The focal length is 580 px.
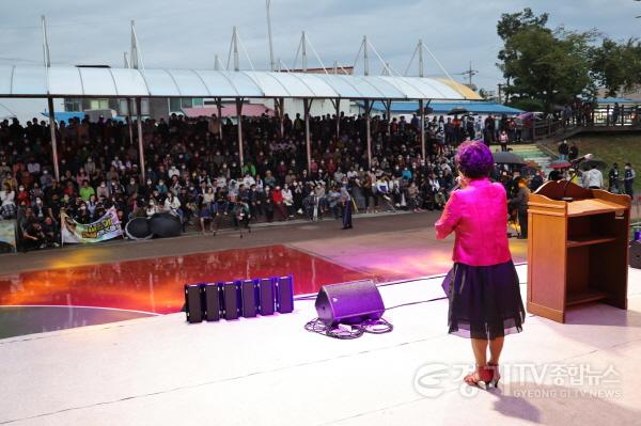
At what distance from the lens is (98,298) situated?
9.45 m

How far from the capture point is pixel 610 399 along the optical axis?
4.32 metres

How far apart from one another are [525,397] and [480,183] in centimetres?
166

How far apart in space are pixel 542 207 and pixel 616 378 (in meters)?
2.02

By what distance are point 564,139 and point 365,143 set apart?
13294 mm

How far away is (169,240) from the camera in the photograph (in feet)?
51.3

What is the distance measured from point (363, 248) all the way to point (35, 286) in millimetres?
6806

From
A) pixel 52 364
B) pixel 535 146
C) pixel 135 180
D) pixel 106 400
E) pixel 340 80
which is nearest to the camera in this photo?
pixel 106 400

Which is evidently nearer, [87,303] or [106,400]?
[106,400]

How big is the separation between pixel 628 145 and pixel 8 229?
97.2ft

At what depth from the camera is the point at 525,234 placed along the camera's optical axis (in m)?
13.2

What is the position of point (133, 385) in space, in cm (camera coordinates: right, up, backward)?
(-160, -147, -496)

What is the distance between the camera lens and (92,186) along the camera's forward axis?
17.4 metres

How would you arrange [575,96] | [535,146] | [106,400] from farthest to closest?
[575,96] > [535,146] > [106,400]

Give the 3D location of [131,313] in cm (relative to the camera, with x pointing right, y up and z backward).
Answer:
(-271, -145, -839)

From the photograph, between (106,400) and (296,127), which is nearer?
(106,400)

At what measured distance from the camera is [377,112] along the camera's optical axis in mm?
41250

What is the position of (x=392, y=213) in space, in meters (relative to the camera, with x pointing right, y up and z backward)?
(2.53, 0.00, -20.47)

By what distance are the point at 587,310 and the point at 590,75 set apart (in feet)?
119

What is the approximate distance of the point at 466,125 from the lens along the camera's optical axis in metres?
30.0

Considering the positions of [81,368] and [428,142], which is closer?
[81,368]

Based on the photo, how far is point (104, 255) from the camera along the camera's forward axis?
1370 cm

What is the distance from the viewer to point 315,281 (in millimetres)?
10078
